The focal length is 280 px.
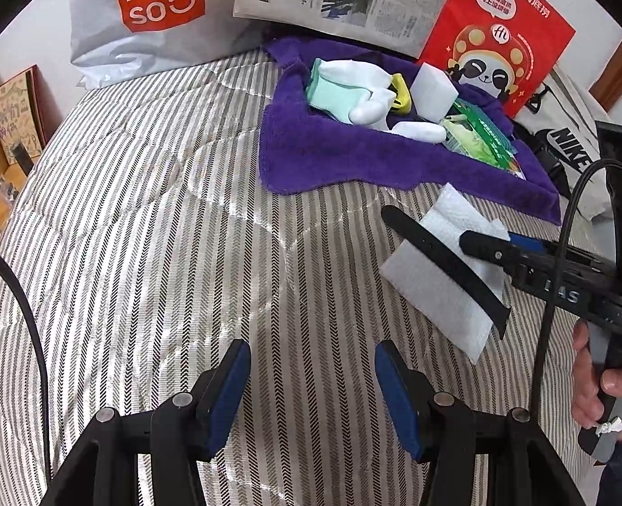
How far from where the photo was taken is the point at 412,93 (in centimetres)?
29.3

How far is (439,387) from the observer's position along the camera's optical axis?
0.14 m

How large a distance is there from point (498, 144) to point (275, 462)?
37.2 cm

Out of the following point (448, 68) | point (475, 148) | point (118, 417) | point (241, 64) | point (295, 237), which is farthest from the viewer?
point (448, 68)

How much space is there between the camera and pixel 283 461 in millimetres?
106

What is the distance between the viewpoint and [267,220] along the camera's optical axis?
0.559 ft

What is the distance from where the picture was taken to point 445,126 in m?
0.24

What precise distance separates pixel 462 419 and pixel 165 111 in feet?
0.96

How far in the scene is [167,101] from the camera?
214mm

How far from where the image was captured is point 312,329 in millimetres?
144

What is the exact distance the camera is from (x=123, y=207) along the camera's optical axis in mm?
154

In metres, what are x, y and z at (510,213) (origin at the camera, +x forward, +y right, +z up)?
(0.243, 0.217, 0.048)

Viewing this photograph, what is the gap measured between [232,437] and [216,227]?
11.8 centimetres

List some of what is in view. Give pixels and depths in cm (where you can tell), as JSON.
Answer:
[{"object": "white Miniso bag", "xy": [146, 11]}, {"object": "striped bedcover", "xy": [146, 214], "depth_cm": 15.5}]

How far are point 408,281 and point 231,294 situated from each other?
110 mm

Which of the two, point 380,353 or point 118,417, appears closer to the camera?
point 118,417

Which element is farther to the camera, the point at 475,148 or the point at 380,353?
the point at 475,148

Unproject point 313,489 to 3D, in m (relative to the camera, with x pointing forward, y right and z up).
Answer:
(0.101, 0.001, -0.117)
